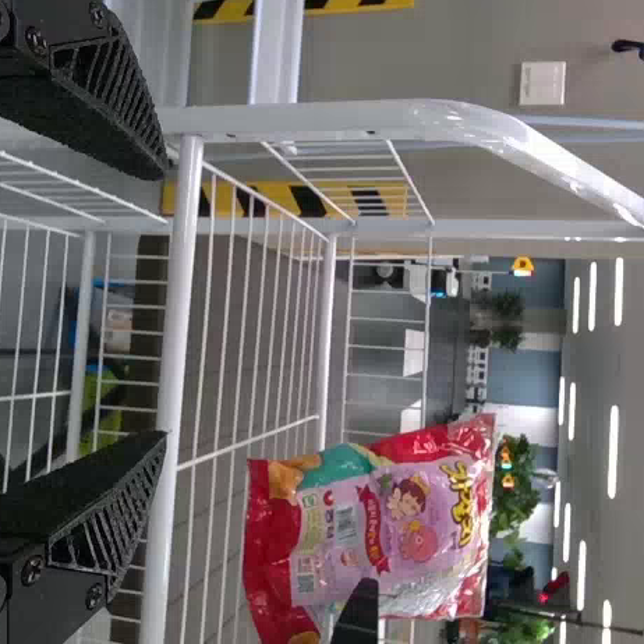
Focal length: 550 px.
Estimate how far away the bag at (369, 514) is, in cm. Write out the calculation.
True size ~ 13.1 cm
Edges: (358, 445), (387, 617)
Size in the image = sqrt((387 - 358)**2 + (617 - 445)**2) = 174 px
Distance = focal length * true size / size in the image = 550 * 13.1 / 174 = 41.4 cm
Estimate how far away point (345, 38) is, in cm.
165.2
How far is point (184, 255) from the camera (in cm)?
28.2
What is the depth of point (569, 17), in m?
1.50
